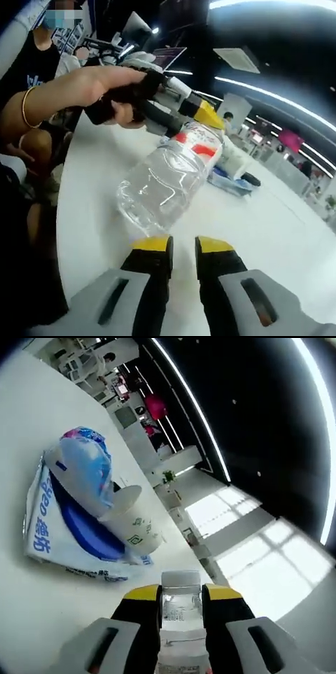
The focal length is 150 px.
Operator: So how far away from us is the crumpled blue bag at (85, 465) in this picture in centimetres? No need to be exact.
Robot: ~13 centimetres
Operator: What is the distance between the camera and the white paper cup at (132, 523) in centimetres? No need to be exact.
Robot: ~18 centimetres
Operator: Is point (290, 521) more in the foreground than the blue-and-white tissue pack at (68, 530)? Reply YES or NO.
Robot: NO
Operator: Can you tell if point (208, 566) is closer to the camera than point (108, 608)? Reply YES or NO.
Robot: NO
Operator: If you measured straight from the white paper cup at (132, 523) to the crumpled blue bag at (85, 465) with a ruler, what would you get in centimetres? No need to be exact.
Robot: ~9 centimetres
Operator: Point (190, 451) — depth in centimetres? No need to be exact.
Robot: ~540 centimetres
